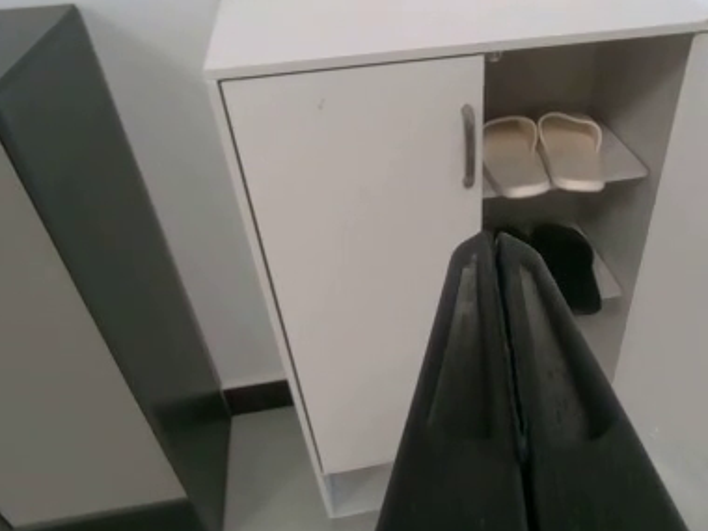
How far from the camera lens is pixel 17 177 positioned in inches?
26.67

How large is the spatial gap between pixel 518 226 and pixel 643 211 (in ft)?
0.890

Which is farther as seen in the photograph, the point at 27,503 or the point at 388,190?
the point at 27,503

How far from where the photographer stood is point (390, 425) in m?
0.995

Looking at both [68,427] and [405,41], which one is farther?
[68,427]

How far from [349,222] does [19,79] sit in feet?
1.180

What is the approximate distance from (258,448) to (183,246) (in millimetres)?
447

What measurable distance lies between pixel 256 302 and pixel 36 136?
1.838 feet

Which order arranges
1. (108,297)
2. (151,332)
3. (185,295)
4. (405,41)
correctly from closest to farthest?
(405,41) < (108,297) < (151,332) < (185,295)

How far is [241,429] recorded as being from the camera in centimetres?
132.3

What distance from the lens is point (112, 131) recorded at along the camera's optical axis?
3.061ft

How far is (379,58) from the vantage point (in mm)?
631

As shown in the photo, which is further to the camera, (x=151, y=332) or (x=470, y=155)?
(x=151, y=332)

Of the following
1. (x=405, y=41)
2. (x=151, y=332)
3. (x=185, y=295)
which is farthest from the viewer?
(x=185, y=295)

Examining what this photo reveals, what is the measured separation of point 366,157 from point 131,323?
41.5cm

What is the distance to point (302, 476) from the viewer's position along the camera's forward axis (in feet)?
4.039

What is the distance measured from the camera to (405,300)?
2.736ft

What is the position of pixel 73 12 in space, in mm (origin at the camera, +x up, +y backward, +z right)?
(321, -856, -352)

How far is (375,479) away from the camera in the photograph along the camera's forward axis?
46.96 inches

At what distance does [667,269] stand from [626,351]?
0.190 metres

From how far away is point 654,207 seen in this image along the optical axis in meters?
0.789

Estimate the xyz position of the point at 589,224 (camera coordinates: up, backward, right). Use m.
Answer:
(0.072, -1.058, 0.410)

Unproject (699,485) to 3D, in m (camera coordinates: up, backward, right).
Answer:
(-0.419, -1.099, 0.652)
